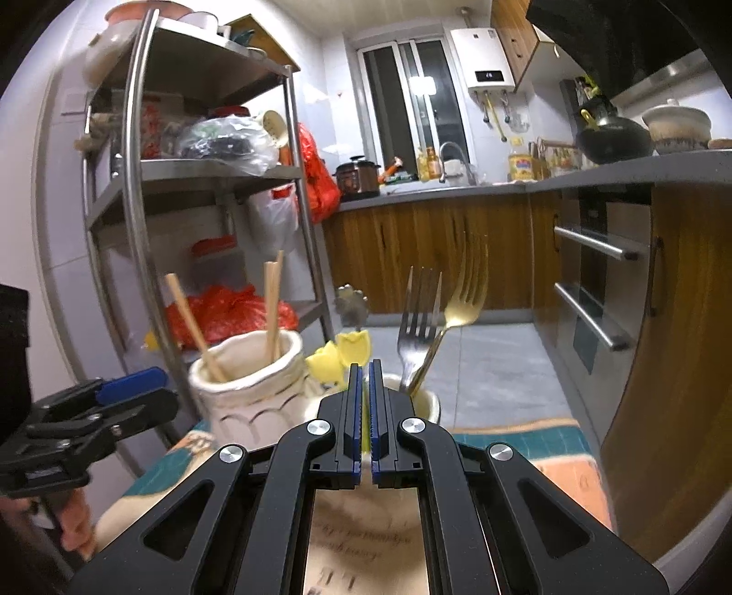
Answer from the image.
the small cream cup at (422, 403) compared to the spot at (437, 383), nearer - The small cream cup at (422, 403)
the spot at (480, 139) camera range - 63.9 inches
spatial distance the spot at (480, 139) to the small cream cup at (422, 403) - 80.4 inches
depth to the spot at (392, 208) - 58.4 inches
which nearer the spot at (463, 342) vs the spot at (441, 399) - The spot at (441, 399)
farthest of the spot at (289, 419) and the spot at (560, 365) - The spot at (560, 365)
